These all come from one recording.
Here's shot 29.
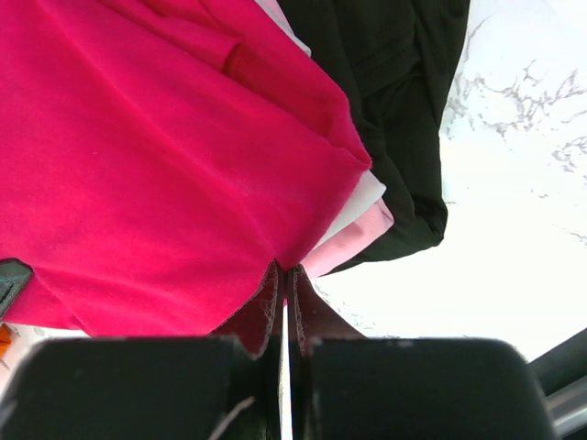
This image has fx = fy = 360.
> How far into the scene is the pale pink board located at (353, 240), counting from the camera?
Approx. 6.6 inches.
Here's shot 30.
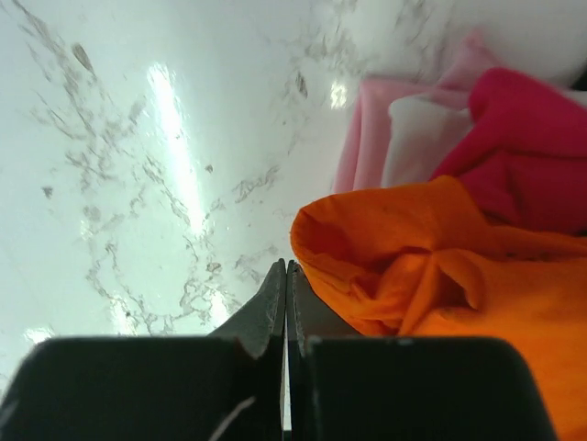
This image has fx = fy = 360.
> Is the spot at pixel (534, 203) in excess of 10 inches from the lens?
No.
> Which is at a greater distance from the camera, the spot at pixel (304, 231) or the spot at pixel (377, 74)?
The spot at pixel (377, 74).
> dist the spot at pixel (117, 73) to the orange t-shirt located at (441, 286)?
Approx. 8.3 inches.
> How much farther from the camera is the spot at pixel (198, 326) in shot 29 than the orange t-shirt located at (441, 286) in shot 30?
1.4 inches.
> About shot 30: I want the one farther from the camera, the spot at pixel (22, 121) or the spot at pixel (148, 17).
The spot at pixel (22, 121).
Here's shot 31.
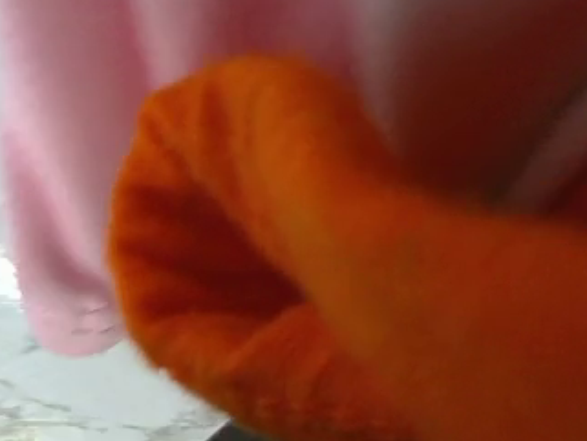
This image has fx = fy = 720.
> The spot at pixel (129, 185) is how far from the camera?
Approx. 3.3 inches.
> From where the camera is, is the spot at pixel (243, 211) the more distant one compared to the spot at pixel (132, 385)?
No.
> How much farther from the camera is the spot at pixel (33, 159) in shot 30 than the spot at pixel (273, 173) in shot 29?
3.5 inches.
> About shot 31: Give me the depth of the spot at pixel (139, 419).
Approx. 6.9 inches.
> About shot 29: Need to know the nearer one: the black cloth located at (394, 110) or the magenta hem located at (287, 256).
The magenta hem.
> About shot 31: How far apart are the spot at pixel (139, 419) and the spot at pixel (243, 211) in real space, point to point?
Approx. 4.5 inches.
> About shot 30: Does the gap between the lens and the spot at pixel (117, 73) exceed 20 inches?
No.
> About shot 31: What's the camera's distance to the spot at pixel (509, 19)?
Approx. 3.2 inches.
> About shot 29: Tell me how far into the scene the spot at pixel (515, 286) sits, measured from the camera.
Approx. 8.1 inches.
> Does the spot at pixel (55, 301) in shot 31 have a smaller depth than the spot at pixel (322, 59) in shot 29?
Yes.
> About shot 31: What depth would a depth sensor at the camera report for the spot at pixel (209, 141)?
Approx. 3.1 inches.
